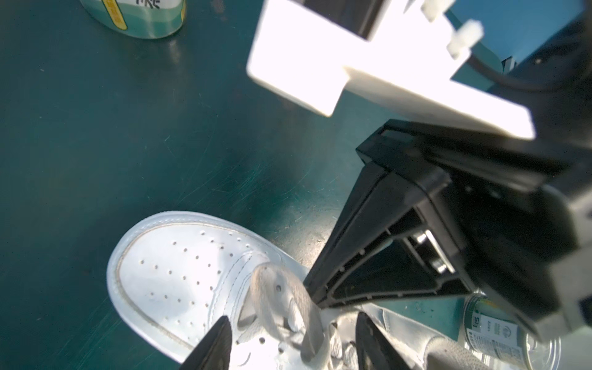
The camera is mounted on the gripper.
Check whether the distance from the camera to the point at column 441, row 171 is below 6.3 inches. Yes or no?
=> yes
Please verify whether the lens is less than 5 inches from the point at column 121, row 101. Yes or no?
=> no
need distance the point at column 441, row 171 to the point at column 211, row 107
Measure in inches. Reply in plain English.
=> That's roughly 7.1 inches.
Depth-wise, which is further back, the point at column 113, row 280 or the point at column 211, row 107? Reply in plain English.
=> It would be the point at column 211, row 107.
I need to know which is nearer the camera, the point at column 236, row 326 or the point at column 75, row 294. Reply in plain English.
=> The point at column 236, row 326, it seems.
